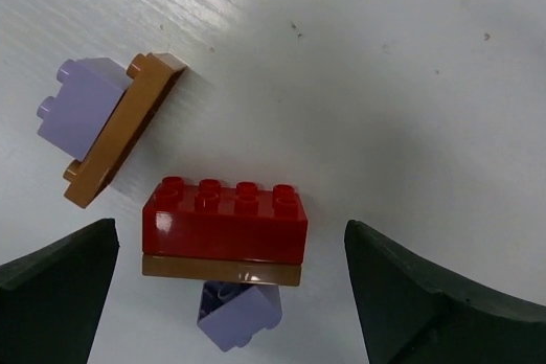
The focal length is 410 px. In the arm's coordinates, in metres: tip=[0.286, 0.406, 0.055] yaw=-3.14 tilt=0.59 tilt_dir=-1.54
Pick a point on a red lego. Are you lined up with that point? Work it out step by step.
Red lego: at (205, 221)
Spot straight below the gripper: (230, 221)
Gap right in the image ≈ -0.010 m
Gap up in the image ≈ 0.000 m
Image right, in the arm's axes = (cos(yaw), sin(yaw)) = (cos(-3.14), sin(-3.14)) = (-1.000, -0.002)
Image up, in the arm's axes = (-sin(yaw), cos(yaw)) = (0.002, -1.000)
Move = gap right × image right + gap up × image up = -0.010 × (-1.000, -0.002) + 0.000 × (0.002, -1.000) = (0.010, 0.000) m
Target = tip + move = (0.286, 0.406) + (0.010, 0.000) = (0.296, 0.406) m
Distance to move = √(0.010² + 0.000²) = 0.010 m
Lined up (within 0.02 m)? 0.010 < 0.02, so yes
